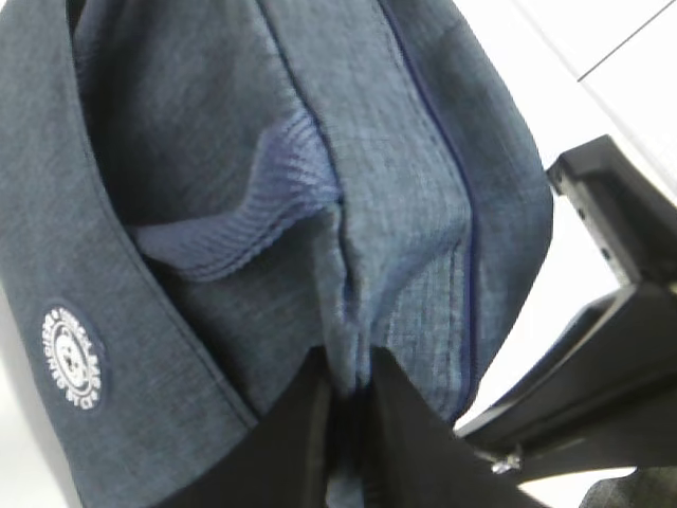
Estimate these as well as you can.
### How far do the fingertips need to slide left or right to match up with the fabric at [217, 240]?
It's 29 millimetres left.

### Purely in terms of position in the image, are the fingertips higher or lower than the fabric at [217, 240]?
The fingertips are lower in the image.

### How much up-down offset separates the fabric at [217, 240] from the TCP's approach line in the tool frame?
34 millimetres up relative to the gripper axis.

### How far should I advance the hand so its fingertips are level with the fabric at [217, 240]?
Around 7 millimetres forward.

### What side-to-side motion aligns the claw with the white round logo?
87 millimetres left, more or less.

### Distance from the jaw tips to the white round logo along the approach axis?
42 millimetres or so.

